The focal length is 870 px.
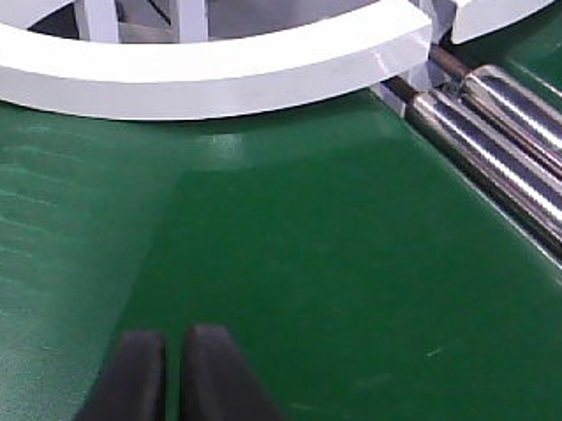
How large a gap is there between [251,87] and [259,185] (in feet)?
0.218

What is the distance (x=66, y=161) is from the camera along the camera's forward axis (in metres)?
0.529

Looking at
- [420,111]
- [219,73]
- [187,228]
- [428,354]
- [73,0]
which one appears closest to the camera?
[428,354]

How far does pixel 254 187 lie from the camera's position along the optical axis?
0.512m

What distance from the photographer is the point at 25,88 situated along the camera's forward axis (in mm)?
548

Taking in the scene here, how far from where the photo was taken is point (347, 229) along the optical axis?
1.606 ft

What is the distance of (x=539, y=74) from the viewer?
23.43 inches

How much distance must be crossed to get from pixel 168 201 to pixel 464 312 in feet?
0.566

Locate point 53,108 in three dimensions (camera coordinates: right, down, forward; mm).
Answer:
(-147, -66, 553)

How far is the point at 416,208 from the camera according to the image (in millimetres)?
501

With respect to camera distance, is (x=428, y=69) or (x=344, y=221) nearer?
(x=344, y=221)

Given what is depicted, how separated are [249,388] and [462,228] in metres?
0.405

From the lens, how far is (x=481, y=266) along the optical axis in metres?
0.472

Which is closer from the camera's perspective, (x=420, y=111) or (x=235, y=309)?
(x=235, y=309)

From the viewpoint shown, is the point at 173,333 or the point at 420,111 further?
the point at 420,111

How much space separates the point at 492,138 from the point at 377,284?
0.142 meters

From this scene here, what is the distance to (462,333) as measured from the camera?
44.2cm

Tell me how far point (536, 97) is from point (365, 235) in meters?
0.167

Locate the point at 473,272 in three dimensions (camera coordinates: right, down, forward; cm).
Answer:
(9.8, 3.2, 46.9)

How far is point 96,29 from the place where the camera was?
3.472 feet

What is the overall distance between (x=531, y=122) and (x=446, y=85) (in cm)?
6.0

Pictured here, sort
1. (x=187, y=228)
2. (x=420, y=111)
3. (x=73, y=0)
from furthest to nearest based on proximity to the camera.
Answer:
(x=73, y=0) > (x=420, y=111) > (x=187, y=228)

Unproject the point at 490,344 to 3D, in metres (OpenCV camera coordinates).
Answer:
(0.099, 0.064, 0.437)
